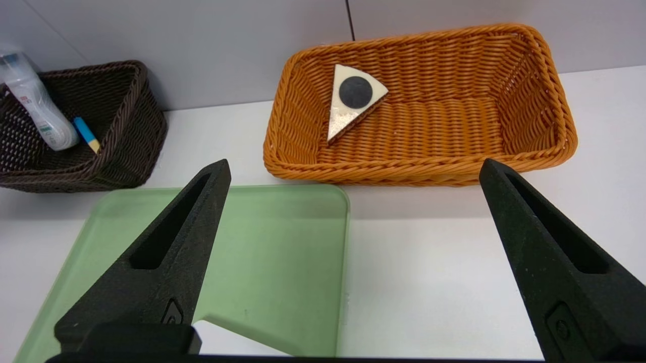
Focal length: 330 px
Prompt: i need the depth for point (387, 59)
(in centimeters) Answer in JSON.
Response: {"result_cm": 41}

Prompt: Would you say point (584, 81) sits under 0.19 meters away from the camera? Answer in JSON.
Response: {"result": false}

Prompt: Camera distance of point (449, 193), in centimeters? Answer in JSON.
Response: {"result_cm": 38}

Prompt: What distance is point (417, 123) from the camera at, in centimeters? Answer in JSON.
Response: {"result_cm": 42}

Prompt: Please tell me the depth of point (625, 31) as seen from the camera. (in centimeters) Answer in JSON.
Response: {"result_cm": 38}

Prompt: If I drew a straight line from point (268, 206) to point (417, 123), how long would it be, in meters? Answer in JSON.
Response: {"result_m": 0.22}

